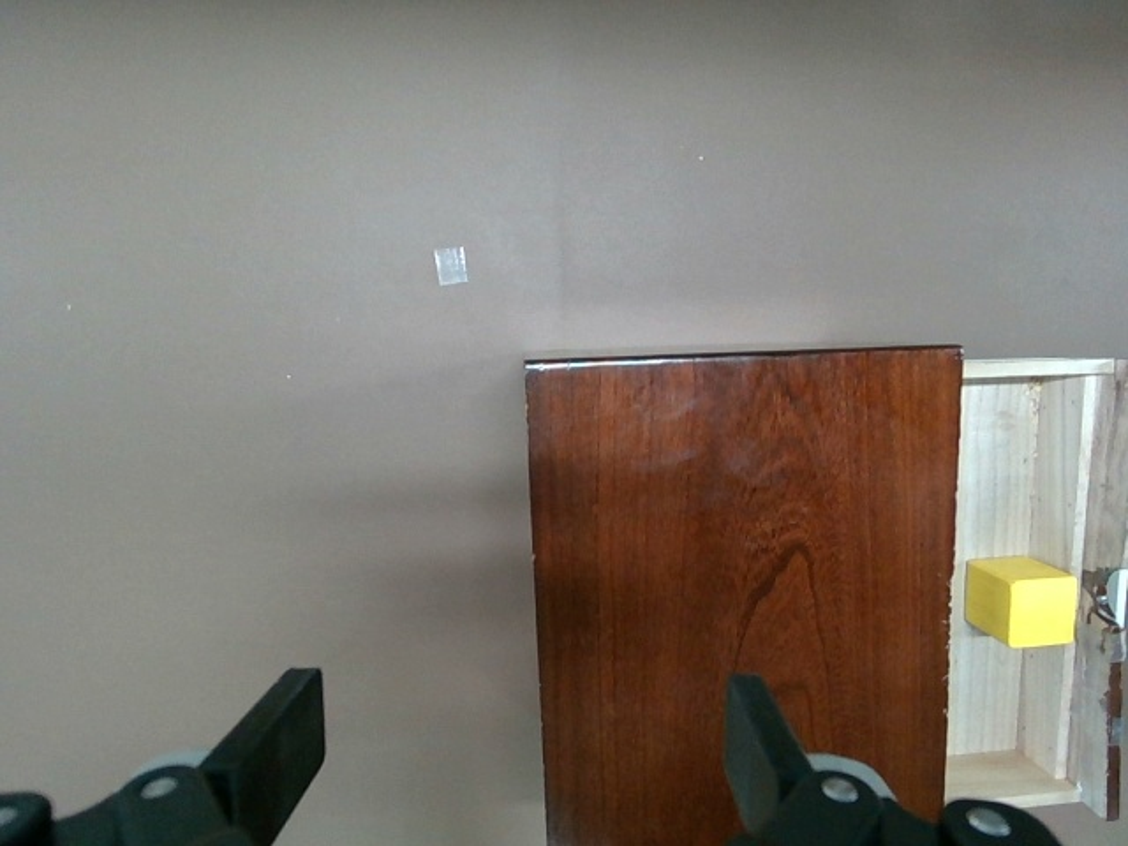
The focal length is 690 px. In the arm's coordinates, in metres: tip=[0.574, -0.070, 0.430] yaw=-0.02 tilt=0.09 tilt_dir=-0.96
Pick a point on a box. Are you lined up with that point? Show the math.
Box: pixel (739, 582)
Spot straight below the gripper: (530, 479)
Error right in the image ≈ 0.121 m
Error up in the image ≈ -0.068 m
Image right, in the arm's axes = (cos(yaw), sin(yaw)) = (cos(-0.02), sin(-0.02)) = (1.000, -0.020)
Image up, in the arm's axes = (-sin(yaw), cos(yaw)) = (0.020, 1.000)
Move = error right × image right + error up × image up = 0.121 × (1.000, -0.020) + (-0.068) × (0.020, 1.000) = (0.120, -0.070) m
Goal = tip + move = (0.574, -0.070) + (0.120, -0.070) = (0.694, -0.140) m
Length of the move = √(0.120² + (-0.070)²) = 0.139 m
Lined up (within 0.02 m)? 0.139 ≥ 0.02, so no
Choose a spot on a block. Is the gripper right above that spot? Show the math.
Block: pixel (1021, 600)
Spot straight below the gripper: (530, 479)
Error right in the image ≈ 0.333 m
Error up in the image ≈ -0.107 m
Image right, in the arm's axes = (cos(yaw), sin(yaw)) = (cos(-0.02), sin(-0.02)) = (1.000, -0.020)
Image up, in the arm's axes = (-sin(yaw), cos(yaw)) = (0.020, 1.000)
Move = error right × image right + error up × image up = 0.333 × (1.000, -0.020) + (-0.107) × (0.020, 1.000) = (0.331, -0.114) m
Goal = tip + move = (0.574, -0.070) + (0.331, -0.114) = (0.905, -0.184) m
Length of the move = √(0.331² + (-0.114)²) = 0.350 m
Lined up (within 0.02 m)? 0.350 ≥ 0.02, so no
